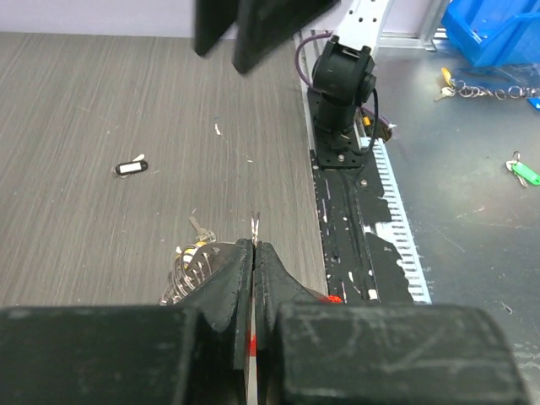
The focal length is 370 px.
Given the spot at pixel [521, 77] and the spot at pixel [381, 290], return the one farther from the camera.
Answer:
the spot at pixel [521, 77]
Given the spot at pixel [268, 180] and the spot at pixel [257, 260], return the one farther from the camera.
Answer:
the spot at pixel [268, 180]
